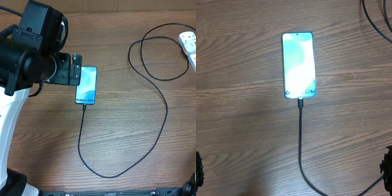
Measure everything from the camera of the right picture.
- How far forward, along the gripper's axis, is the phone at [298, 65] from the tips of the jaws?
A. 0.18 m B. 0.35 m C. 1.32 m D. 0.68 m
- B. 0.35 m
- Which way is the phone at [298, 65] from the fingertips, left or right, and how far?
A. 0.03 m right B. 0.03 m left
- A. 0.03 m right
